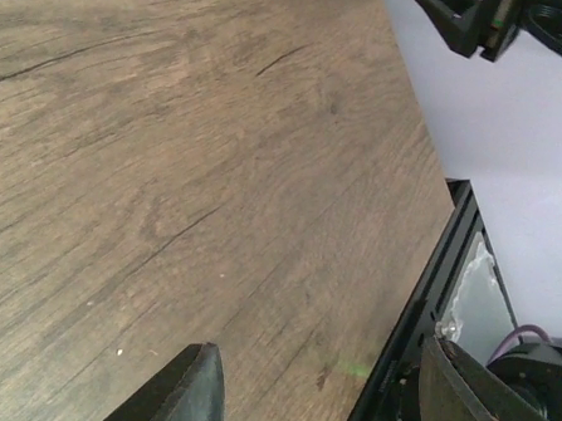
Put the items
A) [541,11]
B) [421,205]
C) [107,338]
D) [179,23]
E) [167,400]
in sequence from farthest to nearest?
[421,205], [541,11], [179,23], [107,338], [167,400]

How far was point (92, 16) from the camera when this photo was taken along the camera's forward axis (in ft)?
0.812

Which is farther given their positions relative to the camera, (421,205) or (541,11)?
(421,205)

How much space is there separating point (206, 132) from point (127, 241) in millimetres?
83

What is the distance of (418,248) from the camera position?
1.608 feet

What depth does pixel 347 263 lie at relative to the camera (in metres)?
0.394

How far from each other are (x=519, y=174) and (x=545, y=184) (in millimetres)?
31

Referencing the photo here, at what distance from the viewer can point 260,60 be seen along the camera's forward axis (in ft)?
1.118

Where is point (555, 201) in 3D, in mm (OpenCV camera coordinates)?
(337, -11, 579)

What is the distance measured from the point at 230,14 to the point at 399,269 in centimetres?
27.0

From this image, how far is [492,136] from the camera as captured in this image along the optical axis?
1.874 ft

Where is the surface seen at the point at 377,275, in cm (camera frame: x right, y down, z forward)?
(8.4, 5.7, 42.6)

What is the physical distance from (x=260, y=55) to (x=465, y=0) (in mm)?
177

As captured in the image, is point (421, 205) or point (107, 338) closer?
point (107, 338)

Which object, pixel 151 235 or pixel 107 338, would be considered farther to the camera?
pixel 151 235

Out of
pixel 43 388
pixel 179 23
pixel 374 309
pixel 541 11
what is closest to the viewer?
pixel 43 388

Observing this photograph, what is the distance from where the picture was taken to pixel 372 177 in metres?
0.439

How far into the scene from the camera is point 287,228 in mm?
342

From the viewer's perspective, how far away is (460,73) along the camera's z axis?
1.793 ft

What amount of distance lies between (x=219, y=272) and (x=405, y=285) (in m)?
0.231

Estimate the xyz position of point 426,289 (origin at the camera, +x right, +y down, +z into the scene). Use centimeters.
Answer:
(14.7, 8.0, 48.9)

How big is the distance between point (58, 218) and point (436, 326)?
0.375 metres

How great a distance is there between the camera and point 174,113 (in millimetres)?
280
